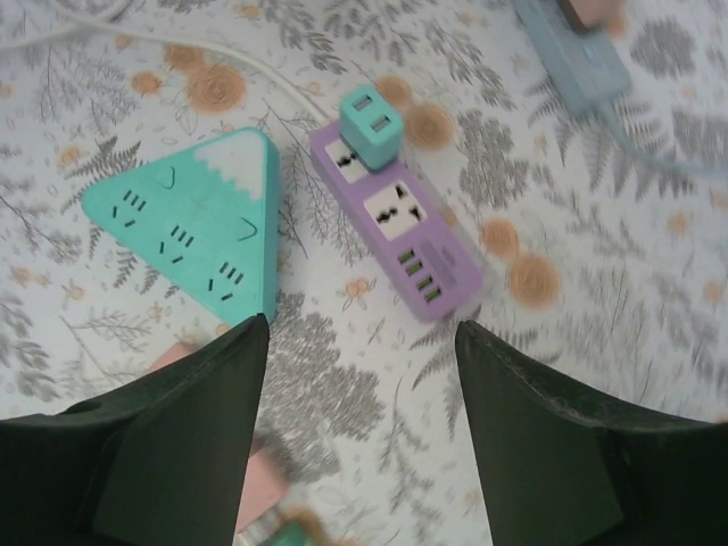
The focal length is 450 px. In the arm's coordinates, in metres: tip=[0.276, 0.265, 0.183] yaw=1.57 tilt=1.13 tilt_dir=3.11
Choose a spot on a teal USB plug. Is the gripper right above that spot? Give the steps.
Teal USB plug: at (370, 125)
Where the gripper would land: (349, 360)
Gap right in the image ≈ 0.009 m
Gap up in the image ≈ 0.136 m
Image right, in the arm's axes = (cos(yaw), sin(yaw)) = (cos(1.57), sin(1.57)) = (0.001, 1.000)
Image up, in the arm's axes = (-sin(yaw), cos(yaw)) = (-1.000, 0.001)
Move = gap right × image right + gap up × image up = 0.009 × (0.001, 1.000) + 0.136 × (-1.000, 0.001) = (-0.136, 0.009) m
Goal = tip + move = (0.276, 0.265) + (-0.136, 0.009) = (0.140, 0.274) m
Distance to move = √((-0.136)² + 0.009²) = 0.136 m
Lined up (within 0.02 m)? 0.136 ≥ 0.02, so no
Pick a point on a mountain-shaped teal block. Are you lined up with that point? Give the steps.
Mountain-shaped teal block: at (196, 211)
Where the gripper would land: (349, 360)
Gap right in the image ≈ -0.103 m
Gap up in the image ≈ 0.093 m
Image right, in the arm's axes = (cos(yaw), sin(yaw)) = (cos(1.57), sin(1.57)) = (0.001, 1.000)
Image up, in the arm's axes = (-sin(yaw), cos(yaw)) = (-1.000, 0.001)
Move = gap right × image right + gap up × image up = -0.103 × (0.001, 1.000) + 0.093 × (-1.000, 0.001) = (-0.093, -0.103) m
Goal = tip + move = (0.276, 0.265) + (-0.093, -0.103) = (0.183, 0.162) m
Distance to move = √((-0.093)² + (-0.103)²) = 0.139 m
Lined up (within 0.02 m)? 0.139 ≥ 0.02, so no
